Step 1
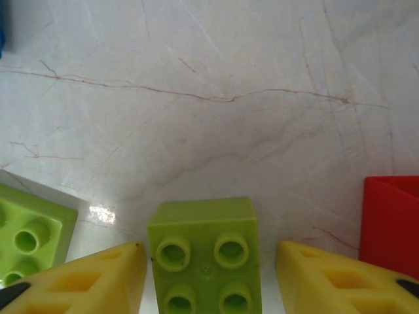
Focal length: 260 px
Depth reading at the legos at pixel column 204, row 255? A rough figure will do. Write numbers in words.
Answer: eight centimetres
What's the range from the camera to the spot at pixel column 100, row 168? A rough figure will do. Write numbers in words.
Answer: nine centimetres
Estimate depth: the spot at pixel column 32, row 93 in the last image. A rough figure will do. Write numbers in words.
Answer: nine centimetres
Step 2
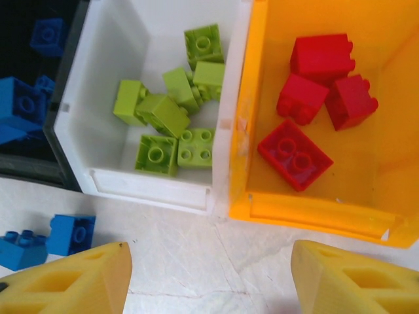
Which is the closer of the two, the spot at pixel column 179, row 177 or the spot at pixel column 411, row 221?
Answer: the spot at pixel column 411, row 221
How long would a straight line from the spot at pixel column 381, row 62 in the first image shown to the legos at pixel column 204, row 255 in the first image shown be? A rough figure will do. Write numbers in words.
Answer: eight centimetres
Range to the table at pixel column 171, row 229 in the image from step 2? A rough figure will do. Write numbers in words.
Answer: twenty-two centimetres
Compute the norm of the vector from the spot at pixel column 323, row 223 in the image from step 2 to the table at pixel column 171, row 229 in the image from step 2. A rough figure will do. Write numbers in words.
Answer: twelve centimetres
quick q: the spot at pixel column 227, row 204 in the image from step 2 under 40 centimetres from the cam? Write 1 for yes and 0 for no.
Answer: 1
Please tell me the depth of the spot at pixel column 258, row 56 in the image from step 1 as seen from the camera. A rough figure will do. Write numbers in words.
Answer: eight centimetres
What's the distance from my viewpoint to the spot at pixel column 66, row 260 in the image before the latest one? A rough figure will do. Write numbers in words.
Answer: ten centimetres
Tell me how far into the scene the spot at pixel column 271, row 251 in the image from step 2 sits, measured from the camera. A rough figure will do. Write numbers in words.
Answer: twenty-one centimetres
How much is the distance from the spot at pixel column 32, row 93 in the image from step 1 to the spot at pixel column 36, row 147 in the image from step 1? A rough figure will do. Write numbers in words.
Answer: two centimetres
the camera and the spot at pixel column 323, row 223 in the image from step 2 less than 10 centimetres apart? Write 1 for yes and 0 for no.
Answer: 0
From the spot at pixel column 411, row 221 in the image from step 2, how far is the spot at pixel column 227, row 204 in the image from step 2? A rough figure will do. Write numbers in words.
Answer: eleven centimetres
